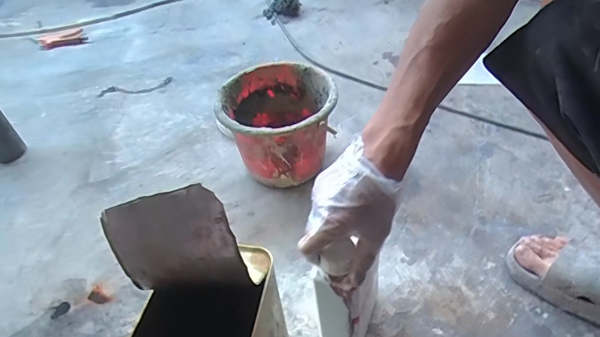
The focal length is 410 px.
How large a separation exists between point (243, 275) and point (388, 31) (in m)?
1.022

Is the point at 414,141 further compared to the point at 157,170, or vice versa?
the point at 157,170

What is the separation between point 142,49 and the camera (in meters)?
1.247

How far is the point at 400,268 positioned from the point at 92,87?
3.160 feet

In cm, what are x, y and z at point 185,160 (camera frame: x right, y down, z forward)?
(-24.2, -1.7, 88.0)

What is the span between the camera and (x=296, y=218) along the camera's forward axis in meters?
0.757

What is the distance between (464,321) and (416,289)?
0.079 meters

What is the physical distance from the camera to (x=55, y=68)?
1.178m

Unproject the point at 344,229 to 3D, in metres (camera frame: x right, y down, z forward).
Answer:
(0.045, 0.063, 0.422)

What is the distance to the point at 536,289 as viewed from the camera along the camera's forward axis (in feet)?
1.986

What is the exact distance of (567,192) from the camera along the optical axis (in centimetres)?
73.1

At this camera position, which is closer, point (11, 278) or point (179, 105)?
point (11, 278)

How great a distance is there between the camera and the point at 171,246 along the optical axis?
33.7 cm

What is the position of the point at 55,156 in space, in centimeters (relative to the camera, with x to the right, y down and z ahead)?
(-54.5, -2.8, 92.6)

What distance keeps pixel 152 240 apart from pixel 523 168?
0.708 metres

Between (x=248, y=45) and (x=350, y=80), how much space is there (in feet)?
1.073

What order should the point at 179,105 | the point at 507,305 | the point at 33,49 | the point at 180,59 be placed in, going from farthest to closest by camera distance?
the point at 33,49
the point at 180,59
the point at 179,105
the point at 507,305

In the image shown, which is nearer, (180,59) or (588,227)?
(588,227)

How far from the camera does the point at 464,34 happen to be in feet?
1.327

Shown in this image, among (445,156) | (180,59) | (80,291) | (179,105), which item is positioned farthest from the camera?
(180,59)

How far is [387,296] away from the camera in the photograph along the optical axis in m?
0.629

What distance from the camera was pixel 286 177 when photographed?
2.547 feet

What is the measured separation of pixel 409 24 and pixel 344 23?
192mm
